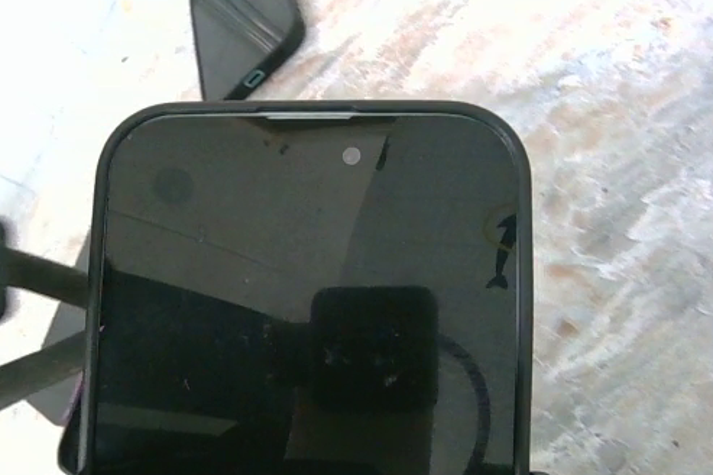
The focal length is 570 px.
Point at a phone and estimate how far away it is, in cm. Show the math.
Location: (307, 404)
Endpoints: (83, 372), (529, 376)
Size in the image = √((529 - 83)² + (376 - 372)²) = 446 px
True size ≈ 7.3 cm
Distance from the camera = focal length · true size / size in the image = 570 · 7.3 / 446 = 9.3 cm
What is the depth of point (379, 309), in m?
0.09
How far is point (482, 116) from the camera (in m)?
0.10
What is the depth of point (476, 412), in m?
0.09
